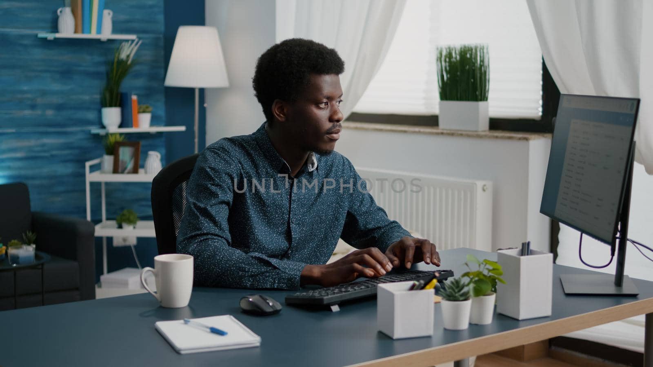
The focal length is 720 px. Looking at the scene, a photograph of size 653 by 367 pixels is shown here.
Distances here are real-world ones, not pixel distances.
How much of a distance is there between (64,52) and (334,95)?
2872 millimetres

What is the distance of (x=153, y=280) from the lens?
4.13 m

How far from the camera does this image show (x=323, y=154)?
187 cm

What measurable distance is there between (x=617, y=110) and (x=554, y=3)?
155 cm

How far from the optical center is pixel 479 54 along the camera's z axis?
3256mm

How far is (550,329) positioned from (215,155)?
906mm

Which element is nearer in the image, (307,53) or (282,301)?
(282,301)

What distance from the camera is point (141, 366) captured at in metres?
1.11

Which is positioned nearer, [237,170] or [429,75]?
[237,170]

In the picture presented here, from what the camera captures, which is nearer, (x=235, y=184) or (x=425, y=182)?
(x=235, y=184)

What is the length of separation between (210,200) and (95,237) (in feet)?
10.0

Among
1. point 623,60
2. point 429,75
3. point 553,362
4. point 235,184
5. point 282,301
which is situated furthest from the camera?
point 429,75

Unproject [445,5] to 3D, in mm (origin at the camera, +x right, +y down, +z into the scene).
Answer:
(595, -889, 3613)

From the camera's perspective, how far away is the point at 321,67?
1850 millimetres

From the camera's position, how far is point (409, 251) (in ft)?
5.72

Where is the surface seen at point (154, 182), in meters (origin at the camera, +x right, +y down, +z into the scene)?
(-0.45, 0.00, 1.90)

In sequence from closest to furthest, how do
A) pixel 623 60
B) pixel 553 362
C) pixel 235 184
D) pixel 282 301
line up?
1. pixel 282 301
2. pixel 235 184
3. pixel 623 60
4. pixel 553 362

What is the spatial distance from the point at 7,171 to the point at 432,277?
11.3ft

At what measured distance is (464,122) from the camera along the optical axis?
3.38 m

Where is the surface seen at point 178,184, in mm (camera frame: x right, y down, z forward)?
(-392, 3, 1918)

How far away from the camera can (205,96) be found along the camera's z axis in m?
4.76

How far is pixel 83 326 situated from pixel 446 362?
66cm

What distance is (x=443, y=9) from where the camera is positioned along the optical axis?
362 centimetres
